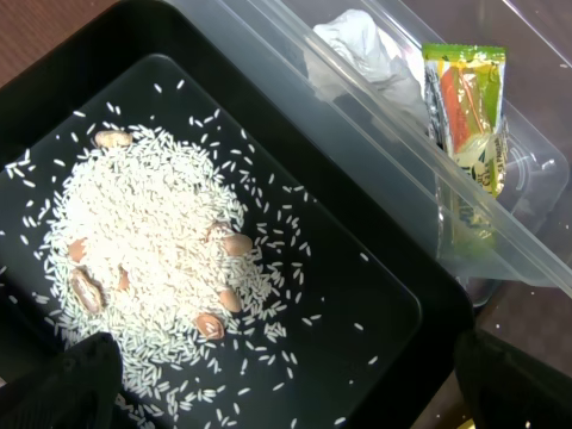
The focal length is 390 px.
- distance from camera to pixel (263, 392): 225 mm
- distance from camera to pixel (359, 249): 250 mm
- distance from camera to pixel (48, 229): 219 mm
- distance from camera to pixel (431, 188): 178 mm
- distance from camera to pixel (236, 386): 223 mm
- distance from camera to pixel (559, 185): 280 mm
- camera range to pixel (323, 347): 235 mm
